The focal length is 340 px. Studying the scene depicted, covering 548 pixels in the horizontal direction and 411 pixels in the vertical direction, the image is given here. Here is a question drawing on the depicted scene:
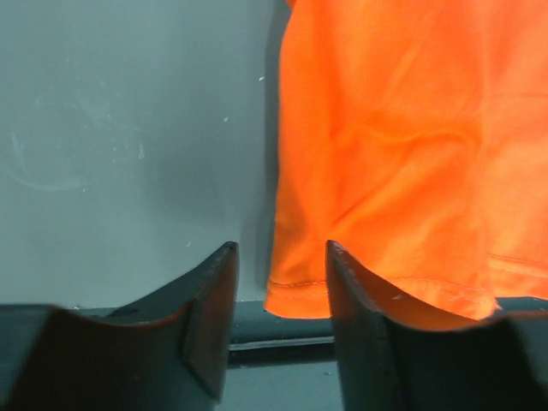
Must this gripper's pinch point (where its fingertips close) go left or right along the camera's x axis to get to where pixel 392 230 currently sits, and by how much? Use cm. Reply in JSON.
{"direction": "right", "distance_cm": 5.2}

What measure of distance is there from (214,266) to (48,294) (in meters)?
0.104

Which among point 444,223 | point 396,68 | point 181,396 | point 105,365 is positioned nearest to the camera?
point 105,365

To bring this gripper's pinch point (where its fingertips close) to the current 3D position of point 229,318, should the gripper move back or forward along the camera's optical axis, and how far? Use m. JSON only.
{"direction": "back", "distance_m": 0.023}

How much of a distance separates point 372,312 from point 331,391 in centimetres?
15.3

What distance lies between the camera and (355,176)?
0.146 metres

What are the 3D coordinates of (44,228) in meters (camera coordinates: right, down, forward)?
(-0.106, 0.010, 0.150)

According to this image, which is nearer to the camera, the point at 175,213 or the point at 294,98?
the point at 294,98

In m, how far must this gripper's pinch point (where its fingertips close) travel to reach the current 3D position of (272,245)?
0.017

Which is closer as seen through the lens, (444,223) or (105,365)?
(105,365)

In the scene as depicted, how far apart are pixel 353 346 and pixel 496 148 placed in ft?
0.414

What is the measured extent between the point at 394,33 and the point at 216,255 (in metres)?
0.107

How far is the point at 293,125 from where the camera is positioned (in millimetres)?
139

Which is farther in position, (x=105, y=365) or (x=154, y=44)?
(x=154, y=44)

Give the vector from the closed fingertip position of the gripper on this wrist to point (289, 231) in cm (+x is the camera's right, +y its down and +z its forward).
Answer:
(0.4, -0.7, 0.5)

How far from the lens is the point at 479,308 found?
0.158m

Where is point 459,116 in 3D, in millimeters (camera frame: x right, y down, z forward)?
(73, -36, 134)

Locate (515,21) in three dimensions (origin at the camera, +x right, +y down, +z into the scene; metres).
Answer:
(0.101, -0.079, 0.142)

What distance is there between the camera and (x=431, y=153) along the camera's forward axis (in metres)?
0.143

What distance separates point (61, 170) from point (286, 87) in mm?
103

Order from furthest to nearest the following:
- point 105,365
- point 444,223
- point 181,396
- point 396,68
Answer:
point 444,223 → point 396,68 → point 181,396 → point 105,365

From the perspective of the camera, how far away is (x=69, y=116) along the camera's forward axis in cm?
13.8

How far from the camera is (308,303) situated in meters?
0.162

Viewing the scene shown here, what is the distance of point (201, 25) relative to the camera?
0.134m

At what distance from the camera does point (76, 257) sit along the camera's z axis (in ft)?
0.511

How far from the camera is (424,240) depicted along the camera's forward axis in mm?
155

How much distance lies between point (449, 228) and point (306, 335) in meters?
0.096
